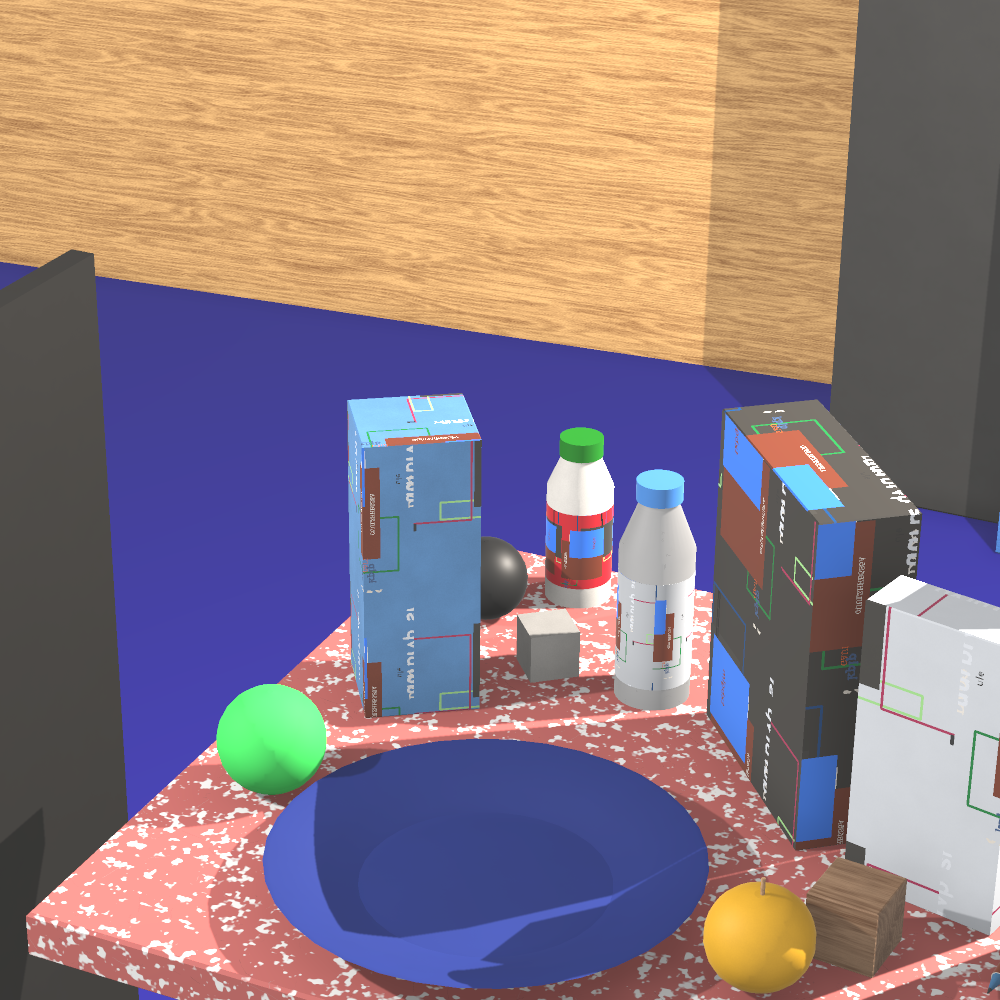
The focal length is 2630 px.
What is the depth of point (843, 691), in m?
1.51
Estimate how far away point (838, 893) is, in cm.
144.0
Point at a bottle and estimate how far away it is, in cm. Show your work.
Pixel: (655, 597)
Edges: (650, 710), (660, 470)
Apparent size = sqrt((660 - 650)^2 + (710 - 470)^2) = 240 px
Actual size ≈ 15.9 cm
Depth = focal length * actual size / apparent size = 2630 * 15.9 / 240 = 174.2 cm
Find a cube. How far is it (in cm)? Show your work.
Pixel: (548, 645)
Edges: (543, 611), (552, 679)
Apparent size = sqrt((552 - 543)^2 + (679 - 611)^2) = 69 px
Actual size ≈ 4.6 cm
Depth = focal length * actual size / apparent size = 2630 * 4.6 / 69 = 175.3 cm
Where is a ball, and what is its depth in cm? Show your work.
Pixel: (271, 739)
Edges: (232, 778), (310, 700)
Apparent size = sqrt((310 - 232)^2 + (778 - 700)^2) = 110 px
Actual size ≈ 6.6 cm
Depth = focal length * actual size / apparent size = 2630 * 6.6 / 110 = 157.8 cm
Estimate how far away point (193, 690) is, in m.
3.23
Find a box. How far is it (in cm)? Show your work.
Pixel: (798, 604)
Edges: (801, 849), (824, 407)
Apparent size = sqrt((824 - 801)^2 + (849 - 407)^2) = 443 px
Actual size ≈ 26.6 cm
Depth = focal length * actual size / apparent size = 2630 * 26.6 / 443 = 157.9 cm
